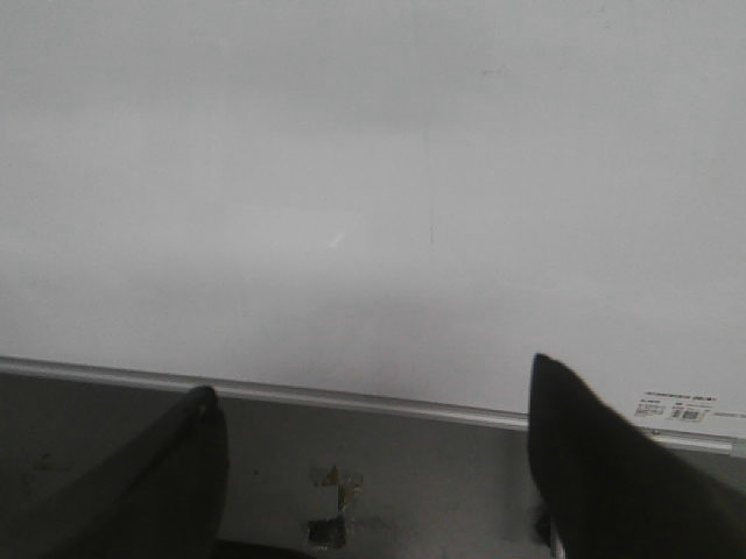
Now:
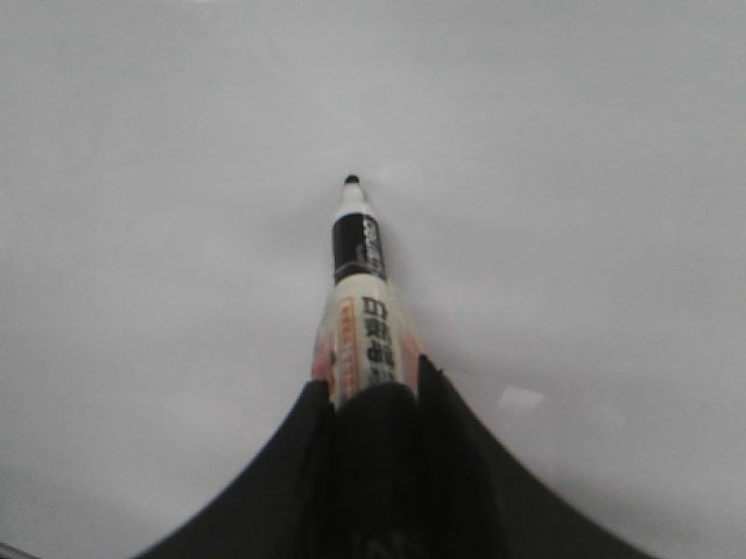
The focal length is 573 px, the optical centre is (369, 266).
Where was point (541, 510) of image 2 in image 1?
on the gripper
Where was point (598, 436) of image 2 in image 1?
[311, 79]
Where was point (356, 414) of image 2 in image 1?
on the gripper
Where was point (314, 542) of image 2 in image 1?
on the gripper
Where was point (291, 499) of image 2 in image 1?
on the gripper
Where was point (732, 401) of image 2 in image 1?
[387, 29]
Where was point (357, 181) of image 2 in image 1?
out of view
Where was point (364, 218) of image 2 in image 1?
out of view
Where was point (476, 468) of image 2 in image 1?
on the gripper
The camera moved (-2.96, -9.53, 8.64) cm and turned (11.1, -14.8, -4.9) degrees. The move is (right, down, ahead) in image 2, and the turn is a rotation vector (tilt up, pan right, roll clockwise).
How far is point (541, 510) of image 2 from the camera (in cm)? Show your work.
Same point in image 1: it moves with the camera, so can't triangulate
Depth by eye ~ 6.9 cm
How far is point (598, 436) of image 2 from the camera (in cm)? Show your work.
Same point in image 1: (311, 79)
Lens distortion: small
Corrected for the turn = (311, 79) rotated by (-11.1, 14.8, 4.9) degrees = (471, 197)
Disparity in y = 197 - 436 = -239 px
Pixels from centre = 197 - 266 = -69 px
Depth = (focal length * move down - pixels from centre * move ahead) / disparity = (573 * (-9.53) - (-69) * 8.64) / (-239) = (-5460.69 - (-596.16)) / (-239) = -4864.53 / (-239) = 20.4 cm
